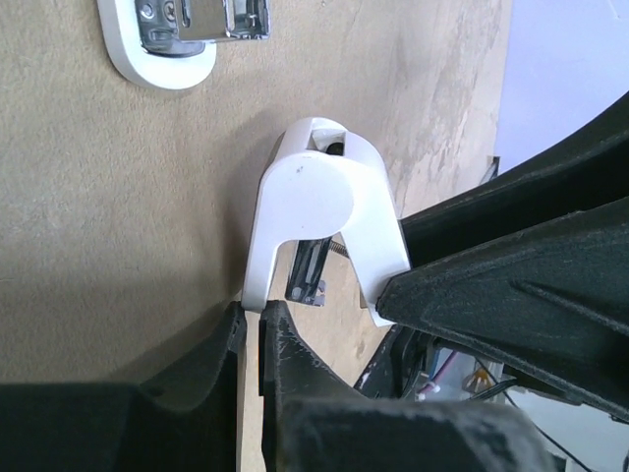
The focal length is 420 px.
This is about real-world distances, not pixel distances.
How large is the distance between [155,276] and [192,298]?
18 mm

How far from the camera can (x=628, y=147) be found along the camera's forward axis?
0.417ft

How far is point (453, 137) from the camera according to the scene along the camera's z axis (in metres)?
0.396

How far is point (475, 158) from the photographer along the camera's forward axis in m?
0.506

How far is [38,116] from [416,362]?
1.134 ft

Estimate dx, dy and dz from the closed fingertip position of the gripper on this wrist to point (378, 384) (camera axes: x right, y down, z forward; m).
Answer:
(0.066, 0.085, 0.170)

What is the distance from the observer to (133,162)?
0.104 meters

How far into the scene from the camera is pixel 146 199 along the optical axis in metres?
0.109

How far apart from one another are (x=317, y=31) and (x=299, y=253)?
9.0cm

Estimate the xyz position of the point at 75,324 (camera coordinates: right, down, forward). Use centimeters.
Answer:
(-5.8, 2.1, 9.7)

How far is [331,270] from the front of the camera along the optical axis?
0.219 metres

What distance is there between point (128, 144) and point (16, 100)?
1.05 inches

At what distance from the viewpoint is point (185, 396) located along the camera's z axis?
2.65 inches

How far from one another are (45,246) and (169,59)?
51 mm

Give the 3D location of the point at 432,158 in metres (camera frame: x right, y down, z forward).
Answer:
(0.094, -0.062, 0.347)

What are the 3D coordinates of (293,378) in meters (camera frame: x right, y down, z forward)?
(-0.004, 0.027, 0.081)

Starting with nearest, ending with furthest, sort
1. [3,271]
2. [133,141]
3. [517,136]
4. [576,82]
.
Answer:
1. [3,271]
2. [133,141]
3. [576,82]
4. [517,136]

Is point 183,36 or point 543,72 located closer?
point 183,36

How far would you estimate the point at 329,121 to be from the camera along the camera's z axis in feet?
0.409

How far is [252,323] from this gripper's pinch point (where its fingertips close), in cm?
3.0

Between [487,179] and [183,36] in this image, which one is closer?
[183,36]

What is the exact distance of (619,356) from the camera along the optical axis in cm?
12.6

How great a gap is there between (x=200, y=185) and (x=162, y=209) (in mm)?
16

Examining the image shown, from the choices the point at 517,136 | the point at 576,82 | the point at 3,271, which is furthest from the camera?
the point at 517,136

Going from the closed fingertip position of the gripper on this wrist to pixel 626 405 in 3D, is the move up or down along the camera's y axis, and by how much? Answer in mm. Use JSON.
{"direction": "down", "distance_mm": 21}

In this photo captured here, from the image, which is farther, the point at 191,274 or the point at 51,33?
the point at 191,274

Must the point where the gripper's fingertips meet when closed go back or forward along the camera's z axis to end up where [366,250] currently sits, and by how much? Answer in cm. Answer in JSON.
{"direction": "back", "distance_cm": 2.6}
